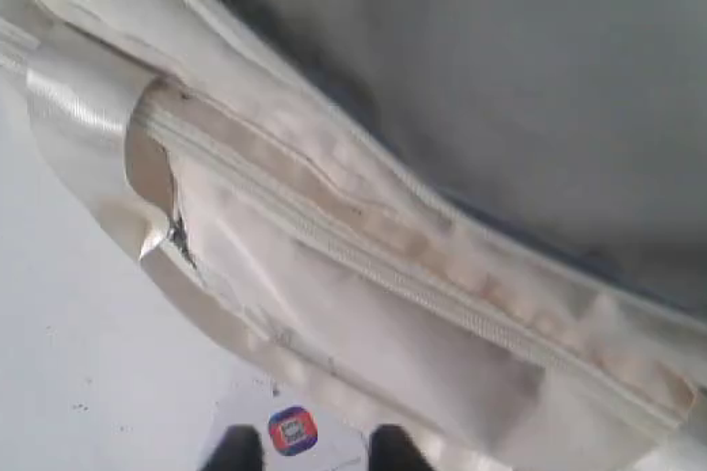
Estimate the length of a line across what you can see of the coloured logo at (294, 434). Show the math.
Real span ≈ 2.4 cm
Edges: (284, 409), (301, 451)
Span in the image = √((301 − 284)² + (451 − 409)²) = 45 px
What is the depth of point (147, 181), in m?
0.26
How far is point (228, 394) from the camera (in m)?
0.38
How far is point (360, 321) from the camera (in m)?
0.24
